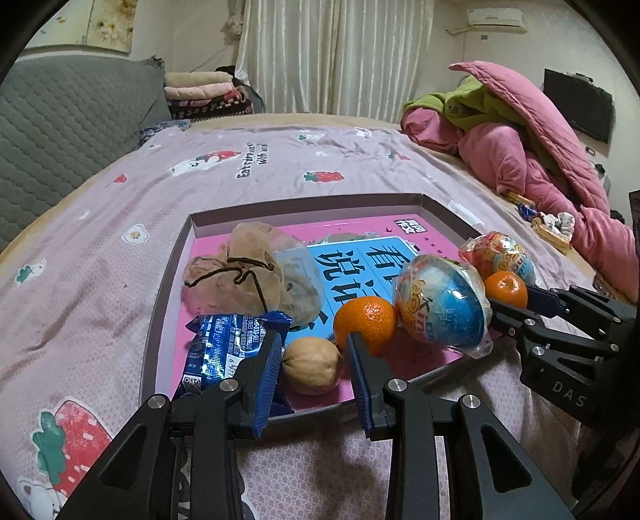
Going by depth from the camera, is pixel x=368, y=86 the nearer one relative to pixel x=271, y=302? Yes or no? No
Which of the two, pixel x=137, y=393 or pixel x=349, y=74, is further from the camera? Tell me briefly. From the camera's viewpoint, the farther of pixel x=137, y=393 and pixel x=349, y=74 is pixel x=349, y=74.
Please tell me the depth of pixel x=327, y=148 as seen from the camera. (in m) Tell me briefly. From where the picture was taken, pixel x=327, y=148 is about 0.569 metres away.
